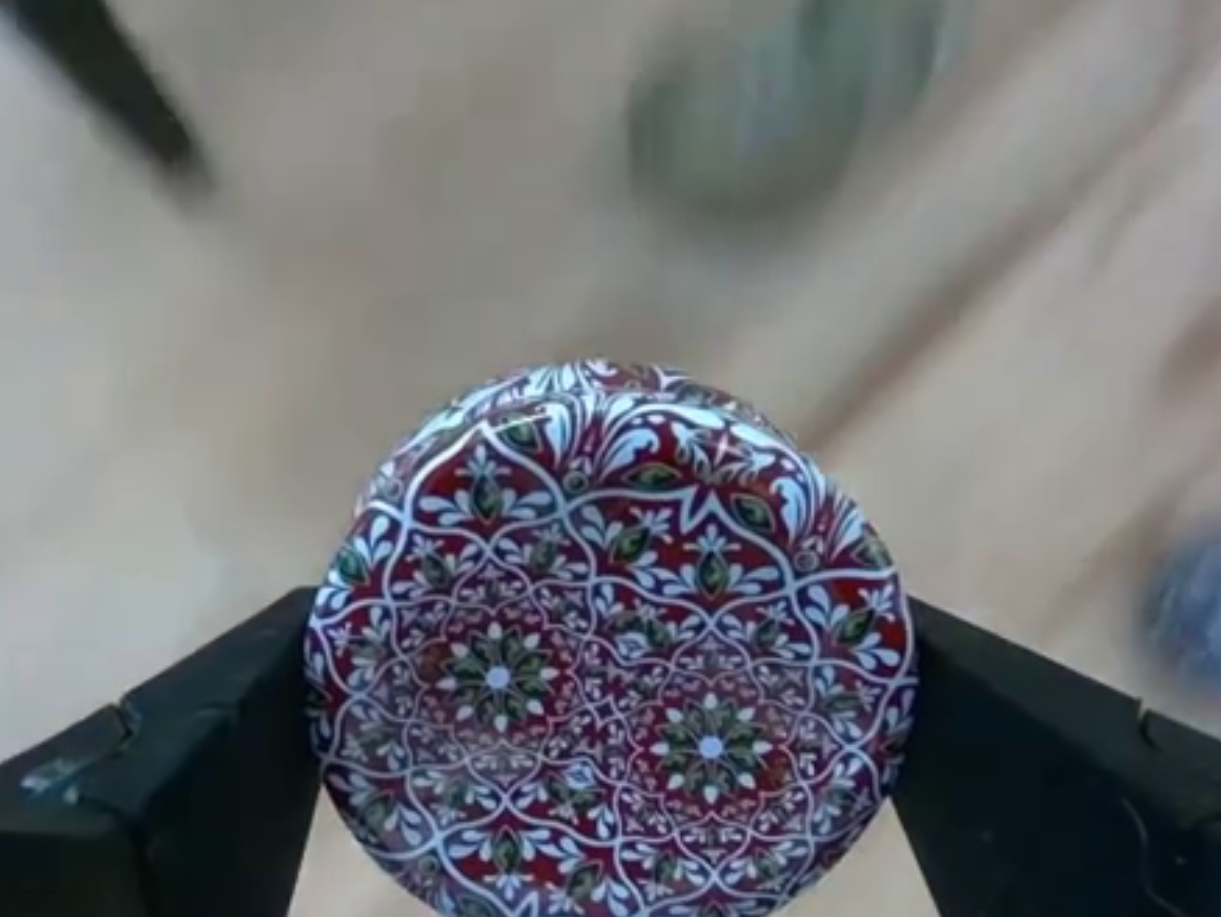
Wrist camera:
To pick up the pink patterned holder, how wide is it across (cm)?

6.0 cm

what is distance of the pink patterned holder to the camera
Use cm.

8.7 cm, roughly.

